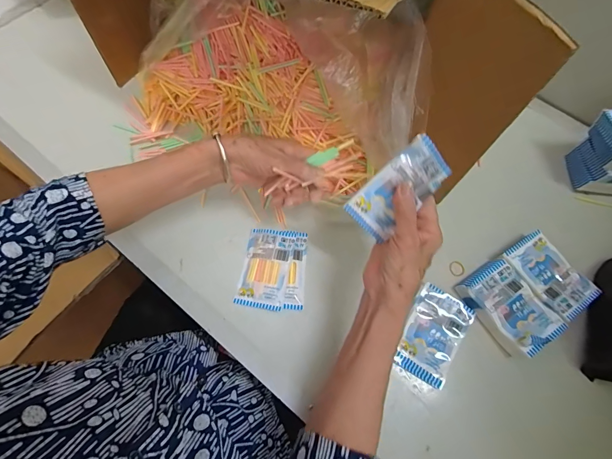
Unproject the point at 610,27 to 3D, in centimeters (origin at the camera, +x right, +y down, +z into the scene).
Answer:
(49.1, -32.6, 52.5)

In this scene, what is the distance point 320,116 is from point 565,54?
0.301m

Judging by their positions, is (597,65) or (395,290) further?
(597,65)

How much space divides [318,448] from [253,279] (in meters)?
0.201

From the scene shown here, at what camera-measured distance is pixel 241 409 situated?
1.340ft

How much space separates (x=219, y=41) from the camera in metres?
0.498

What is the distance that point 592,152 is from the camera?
18.13 inches

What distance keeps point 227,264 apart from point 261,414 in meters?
0.207

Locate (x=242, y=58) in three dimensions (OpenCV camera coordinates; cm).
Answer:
(-9.7, -26.0, 49.4)

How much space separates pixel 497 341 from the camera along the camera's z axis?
1.336 ft

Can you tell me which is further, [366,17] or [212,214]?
[212,214]

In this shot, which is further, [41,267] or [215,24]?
[215,24]

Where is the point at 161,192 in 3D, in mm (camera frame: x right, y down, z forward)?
(-154, -39, 348)

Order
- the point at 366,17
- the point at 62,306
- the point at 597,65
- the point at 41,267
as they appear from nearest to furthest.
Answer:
the point at 41,267 → the point at 366,17 → the point at 62,306 → the point at 597,65

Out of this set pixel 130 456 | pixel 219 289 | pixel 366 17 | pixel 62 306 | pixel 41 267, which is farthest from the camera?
pixel 62 306

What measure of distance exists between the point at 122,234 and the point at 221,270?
137mm

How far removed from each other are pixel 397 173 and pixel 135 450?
0.327 meters

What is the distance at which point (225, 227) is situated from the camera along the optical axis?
460 mm

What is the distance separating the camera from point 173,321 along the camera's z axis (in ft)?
1.729

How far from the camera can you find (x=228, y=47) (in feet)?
1.631

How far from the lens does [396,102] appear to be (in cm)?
35.9

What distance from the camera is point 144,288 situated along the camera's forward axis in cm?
55.0

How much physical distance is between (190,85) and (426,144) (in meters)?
0.382
